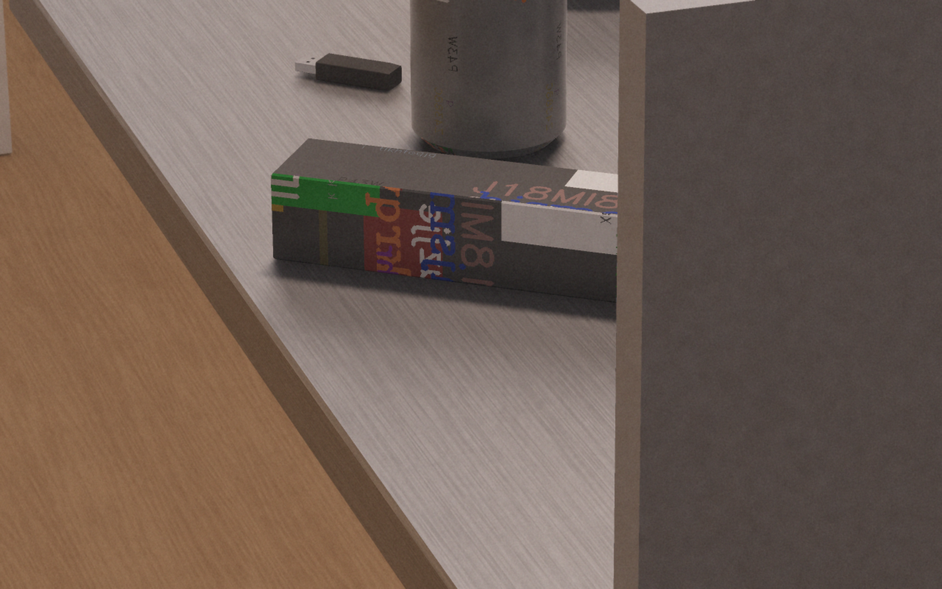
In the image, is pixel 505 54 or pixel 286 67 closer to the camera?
pixel 505 54

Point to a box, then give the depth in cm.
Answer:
(447, 219), 151.5 cm

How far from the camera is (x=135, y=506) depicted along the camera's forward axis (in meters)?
2.990

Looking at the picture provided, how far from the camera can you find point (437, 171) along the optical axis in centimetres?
153.5

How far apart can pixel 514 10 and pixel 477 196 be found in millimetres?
144

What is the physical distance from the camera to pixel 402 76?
175.7 cm

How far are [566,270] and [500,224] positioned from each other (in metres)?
0.034

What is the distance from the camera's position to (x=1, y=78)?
12.066 ft

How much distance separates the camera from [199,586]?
2862 mm

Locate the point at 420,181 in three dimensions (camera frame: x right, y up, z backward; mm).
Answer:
(-21, 48, -1524)

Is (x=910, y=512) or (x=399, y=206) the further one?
(x=399, y=206)

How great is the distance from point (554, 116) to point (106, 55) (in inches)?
10.12

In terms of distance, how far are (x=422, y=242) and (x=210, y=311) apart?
6.043ft

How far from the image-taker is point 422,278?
5.021 ft

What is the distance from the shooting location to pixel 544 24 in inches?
64.32

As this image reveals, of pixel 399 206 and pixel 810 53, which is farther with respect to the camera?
pixel 399 206

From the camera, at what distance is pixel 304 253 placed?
1.544 metres

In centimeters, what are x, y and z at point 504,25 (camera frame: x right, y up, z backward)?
(1.5, 12.2, -162.4)
